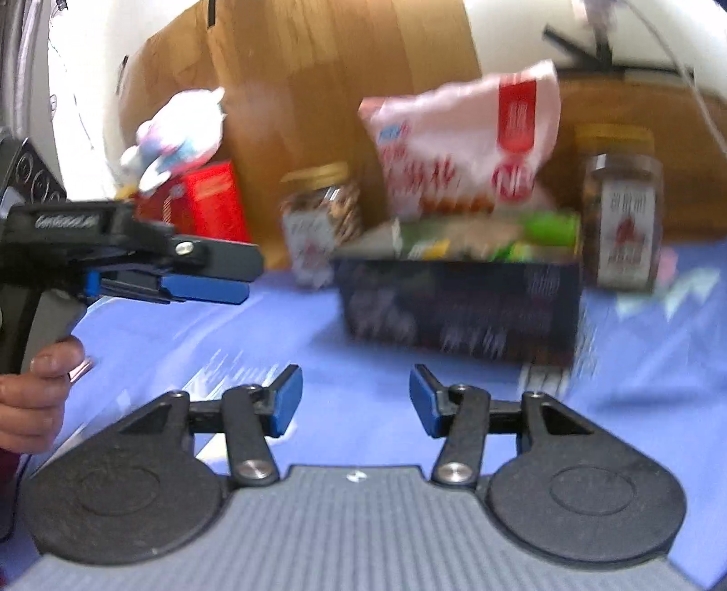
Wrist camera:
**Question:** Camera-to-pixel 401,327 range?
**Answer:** Relative to the camera, pixel 401,327 sits at a depth of 10.6 in.

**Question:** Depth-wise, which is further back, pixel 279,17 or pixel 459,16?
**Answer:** Of the two, pixel 279,17 and pixel 459,16, the farther is pixel 279,17.

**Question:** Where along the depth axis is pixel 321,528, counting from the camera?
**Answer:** The picture puts pixel 321,528 at a depth of 1.7 in.

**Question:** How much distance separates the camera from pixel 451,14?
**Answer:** Along the camera's viewing axis, pixel 451,14 is 11.8 in out.

